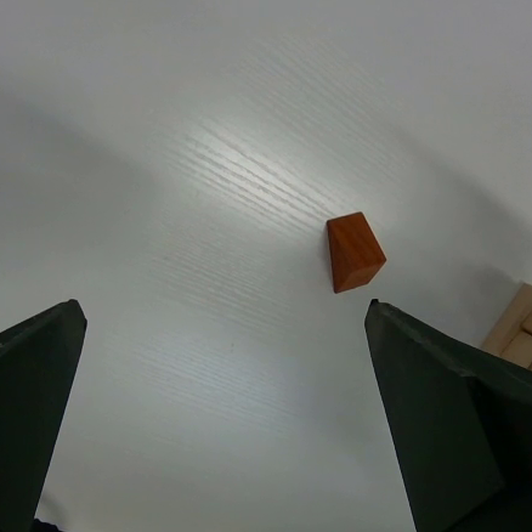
Trimming the picture from its left side, which would disappear sooner: the reddish-orange block seen at (358, 259) or the tan rectangular block seen at (524, 347)? the reddish-orange block
Would a line sliding down from the top of the photo reach the reddish-orange block seen at (358, 259) before the tan rectangular block seen at (524, 347)? yes
Which direction would be a mistaken instruction for sliding from the tan rectangular block seen at (524, 347) over to the reddish-orange block seen at (358, 259) in this image, right or left? right
